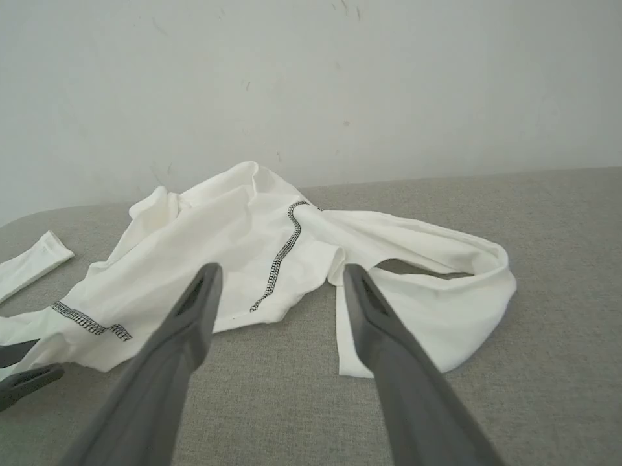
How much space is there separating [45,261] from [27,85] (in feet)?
1.329

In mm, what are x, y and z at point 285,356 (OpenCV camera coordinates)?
(-20, 93, 237)

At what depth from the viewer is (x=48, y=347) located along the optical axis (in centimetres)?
20.3

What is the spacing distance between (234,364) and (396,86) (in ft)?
1.525

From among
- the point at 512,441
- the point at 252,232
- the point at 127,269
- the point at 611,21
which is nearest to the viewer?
the point at 512,441

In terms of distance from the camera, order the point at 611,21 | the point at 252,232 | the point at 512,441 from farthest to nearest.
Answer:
the point at 611,21, the point at 252,232, the point at 512,441

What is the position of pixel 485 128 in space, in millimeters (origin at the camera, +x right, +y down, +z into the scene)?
(284, -171, 540)

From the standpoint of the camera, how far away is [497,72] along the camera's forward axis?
0.484m

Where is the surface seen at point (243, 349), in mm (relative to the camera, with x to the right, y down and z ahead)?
(-53, 91, 244)

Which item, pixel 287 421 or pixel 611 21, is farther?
pixel 611 21

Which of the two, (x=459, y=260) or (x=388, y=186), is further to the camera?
(x=388, y=186)

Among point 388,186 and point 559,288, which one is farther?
point 388,186

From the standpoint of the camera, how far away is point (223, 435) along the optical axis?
20.1 centimetres

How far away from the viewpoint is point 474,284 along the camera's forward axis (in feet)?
0.749

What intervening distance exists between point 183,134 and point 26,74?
0.306 metres

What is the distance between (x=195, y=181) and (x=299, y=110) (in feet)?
0.865

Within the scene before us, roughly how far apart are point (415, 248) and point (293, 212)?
12.4 cm

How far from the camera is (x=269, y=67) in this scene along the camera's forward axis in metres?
0.498

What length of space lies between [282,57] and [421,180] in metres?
0.282

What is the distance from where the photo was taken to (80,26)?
0.473 m

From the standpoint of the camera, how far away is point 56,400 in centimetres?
22.7

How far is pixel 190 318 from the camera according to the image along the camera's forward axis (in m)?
0.082

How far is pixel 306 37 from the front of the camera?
46.8 cm
